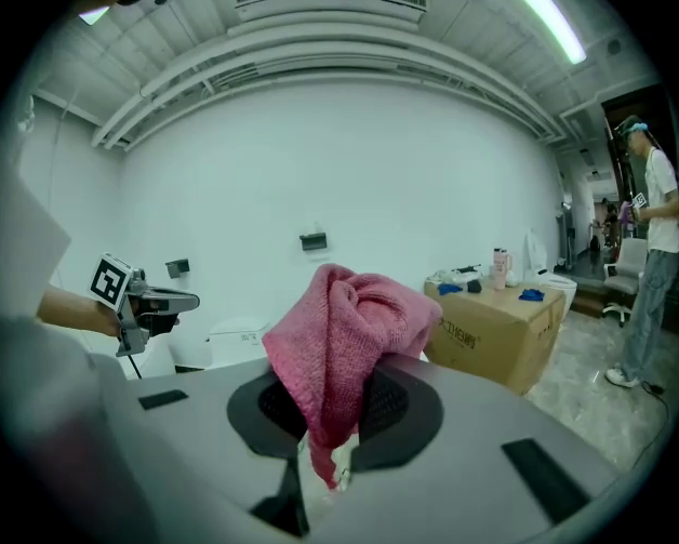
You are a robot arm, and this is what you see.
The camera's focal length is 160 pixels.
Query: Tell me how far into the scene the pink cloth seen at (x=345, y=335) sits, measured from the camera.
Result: Its depth is about 8.1cm.
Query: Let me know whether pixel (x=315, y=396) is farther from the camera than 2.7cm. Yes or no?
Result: yes
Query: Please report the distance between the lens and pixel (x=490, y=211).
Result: Roughly 117.6cm from the viewpoint.
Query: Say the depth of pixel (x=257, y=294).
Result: Roughly 111.0cm from the viewpoint.
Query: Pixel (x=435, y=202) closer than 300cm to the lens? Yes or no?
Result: yes
